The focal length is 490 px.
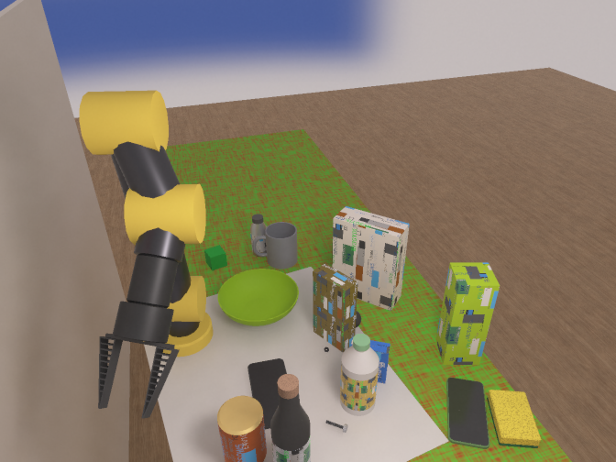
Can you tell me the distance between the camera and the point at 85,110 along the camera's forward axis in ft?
2.29

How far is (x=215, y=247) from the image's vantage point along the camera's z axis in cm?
129.2

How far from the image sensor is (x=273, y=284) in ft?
3.92

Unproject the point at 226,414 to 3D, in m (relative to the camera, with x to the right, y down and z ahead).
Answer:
(-0.130, 0.295, 0.780)

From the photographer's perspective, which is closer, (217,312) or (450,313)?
(450,313)

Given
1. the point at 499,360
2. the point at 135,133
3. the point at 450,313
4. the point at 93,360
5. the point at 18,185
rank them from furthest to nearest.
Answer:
the point at 499,360
the point at 93,360
the point at 18,185
the point at 450,313
the point at 135,133

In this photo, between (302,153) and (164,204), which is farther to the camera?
(302,153)

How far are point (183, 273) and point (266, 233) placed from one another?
0.35 metres

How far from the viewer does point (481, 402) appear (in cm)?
91.5

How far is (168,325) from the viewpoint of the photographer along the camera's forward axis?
0.72 meters

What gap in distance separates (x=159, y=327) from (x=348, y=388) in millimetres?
362

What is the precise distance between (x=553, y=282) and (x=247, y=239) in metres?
1.88

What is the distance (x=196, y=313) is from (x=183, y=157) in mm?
1053

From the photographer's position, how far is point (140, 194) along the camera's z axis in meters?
0.73

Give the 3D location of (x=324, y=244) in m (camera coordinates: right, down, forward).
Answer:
(0.045, 0.038, 1.377)

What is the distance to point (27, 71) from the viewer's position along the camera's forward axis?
1.31 metres

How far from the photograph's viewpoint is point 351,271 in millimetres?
1146
